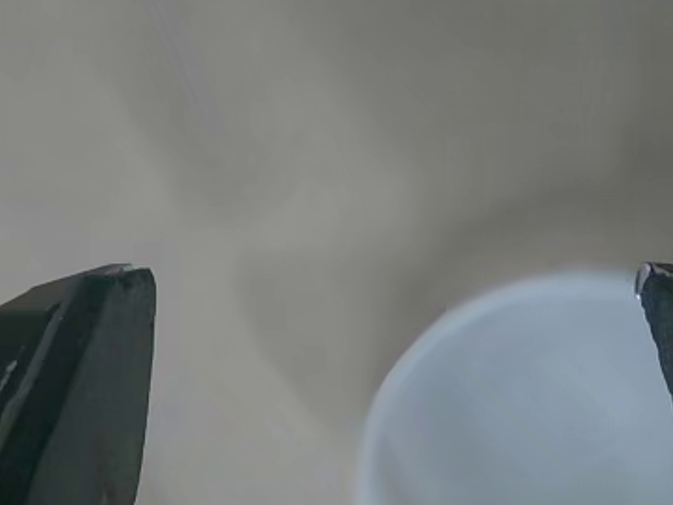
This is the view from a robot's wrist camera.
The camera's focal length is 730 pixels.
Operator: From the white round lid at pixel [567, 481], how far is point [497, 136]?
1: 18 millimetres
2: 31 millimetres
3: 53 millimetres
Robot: 3
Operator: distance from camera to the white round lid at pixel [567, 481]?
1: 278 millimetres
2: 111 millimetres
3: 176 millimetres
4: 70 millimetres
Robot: 2
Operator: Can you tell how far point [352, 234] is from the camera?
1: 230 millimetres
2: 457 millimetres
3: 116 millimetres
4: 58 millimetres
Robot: 3
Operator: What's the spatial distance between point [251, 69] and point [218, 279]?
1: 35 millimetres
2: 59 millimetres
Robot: 1
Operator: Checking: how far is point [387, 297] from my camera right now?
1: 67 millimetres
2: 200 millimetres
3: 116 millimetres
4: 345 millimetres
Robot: 3
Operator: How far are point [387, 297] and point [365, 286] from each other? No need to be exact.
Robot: 4 millimetres
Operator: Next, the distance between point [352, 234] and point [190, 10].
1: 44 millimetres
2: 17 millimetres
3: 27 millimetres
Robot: 1
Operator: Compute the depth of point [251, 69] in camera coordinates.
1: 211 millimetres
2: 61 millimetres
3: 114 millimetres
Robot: 3
